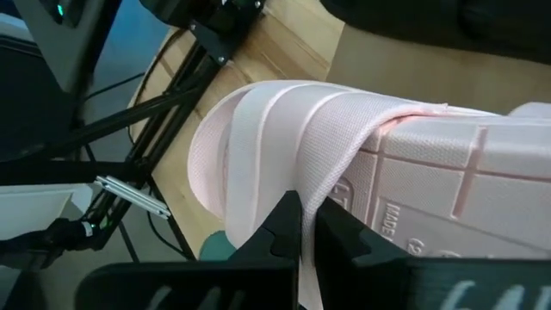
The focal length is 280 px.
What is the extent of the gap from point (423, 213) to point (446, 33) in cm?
11.5

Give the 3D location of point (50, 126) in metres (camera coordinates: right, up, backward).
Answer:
(-2.113, 0.274, -2.538)

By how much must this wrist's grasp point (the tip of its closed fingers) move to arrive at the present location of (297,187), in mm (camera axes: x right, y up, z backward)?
(-4, 7, 4)

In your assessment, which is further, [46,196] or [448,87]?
[46,196]

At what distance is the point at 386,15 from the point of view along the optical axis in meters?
0.175

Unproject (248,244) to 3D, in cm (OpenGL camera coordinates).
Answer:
(-0.8, -2.0, -6.5)

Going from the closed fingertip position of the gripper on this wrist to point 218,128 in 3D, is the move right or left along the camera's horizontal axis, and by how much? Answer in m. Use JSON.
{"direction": "left", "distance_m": 0.047}

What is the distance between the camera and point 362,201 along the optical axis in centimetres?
11.0

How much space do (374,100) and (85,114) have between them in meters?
3.156

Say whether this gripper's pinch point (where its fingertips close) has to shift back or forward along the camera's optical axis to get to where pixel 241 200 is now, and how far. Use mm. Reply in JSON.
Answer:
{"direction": "forward", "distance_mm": 30}

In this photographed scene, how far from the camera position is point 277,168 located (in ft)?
0.387

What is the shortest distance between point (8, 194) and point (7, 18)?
157.3 centimetres

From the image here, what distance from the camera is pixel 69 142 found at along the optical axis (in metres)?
0.440

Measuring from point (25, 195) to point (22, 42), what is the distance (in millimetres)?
1348

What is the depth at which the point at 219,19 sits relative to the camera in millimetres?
443

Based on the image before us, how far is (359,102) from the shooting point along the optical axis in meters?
0.105

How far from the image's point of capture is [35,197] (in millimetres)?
2550

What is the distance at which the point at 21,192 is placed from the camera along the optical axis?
2449 mm

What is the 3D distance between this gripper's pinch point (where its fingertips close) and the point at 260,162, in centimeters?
3.1

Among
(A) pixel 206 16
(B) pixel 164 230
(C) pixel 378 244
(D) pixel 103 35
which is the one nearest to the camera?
(C) pixel 378 244

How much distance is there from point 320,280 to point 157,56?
0.657m

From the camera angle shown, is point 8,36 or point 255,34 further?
point 8,36

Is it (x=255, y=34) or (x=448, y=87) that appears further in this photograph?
(x=255, y=34)

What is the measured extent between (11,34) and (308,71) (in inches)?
128.91

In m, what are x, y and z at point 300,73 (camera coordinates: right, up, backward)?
(0.030, 0.124, -0.422)

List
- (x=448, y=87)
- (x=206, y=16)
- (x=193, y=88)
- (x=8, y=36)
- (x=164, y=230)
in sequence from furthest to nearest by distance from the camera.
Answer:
(x=8, y=36), (x=164, y=230), (x=193, y=88), (x=206, y=16), (x=448, y=87)

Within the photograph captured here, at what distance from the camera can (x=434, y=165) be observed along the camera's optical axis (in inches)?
3.65
